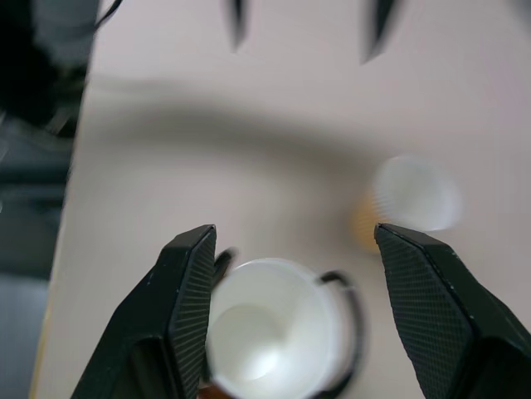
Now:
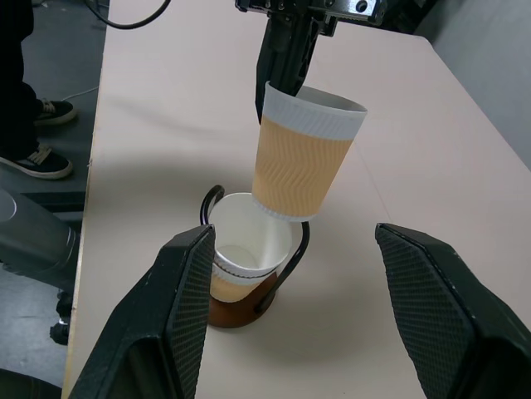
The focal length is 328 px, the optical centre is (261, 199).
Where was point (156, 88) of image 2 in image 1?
[163, 68]
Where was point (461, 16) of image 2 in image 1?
out of view
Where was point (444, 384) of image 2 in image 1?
on the gripper
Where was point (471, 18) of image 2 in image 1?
out of view
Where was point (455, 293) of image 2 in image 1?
on the gripper
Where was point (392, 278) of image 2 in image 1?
on the gripper
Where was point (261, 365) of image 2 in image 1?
out of view
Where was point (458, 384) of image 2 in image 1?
on the gripper
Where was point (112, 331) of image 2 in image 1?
on the gripper
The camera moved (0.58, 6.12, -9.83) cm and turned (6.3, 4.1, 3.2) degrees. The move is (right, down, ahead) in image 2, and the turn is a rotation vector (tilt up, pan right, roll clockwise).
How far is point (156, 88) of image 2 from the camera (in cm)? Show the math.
Match in image 1: (163, 68)
Lens distortion: small
Corrected for the turn = (163, 68) rotated by (-6.3, -4.1, -3.2) degrees = (135, 112)
Shift in y = 112 - 88 = 24 px
Pixels from centre = 112 - 199 = -87 px
Depth = (focal length × move down - pixels from centre × move ahead) / shift = (328 × 6.12 - (-87) × (-9.83)) / 24 = (2007.36 - 855.21) / 24 = 1152.15 / 24 = 48.0 cm
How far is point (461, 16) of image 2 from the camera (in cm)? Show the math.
Match in image 1: out of view, so can't triangulate
Depth by eye ≈ 122.2 cm
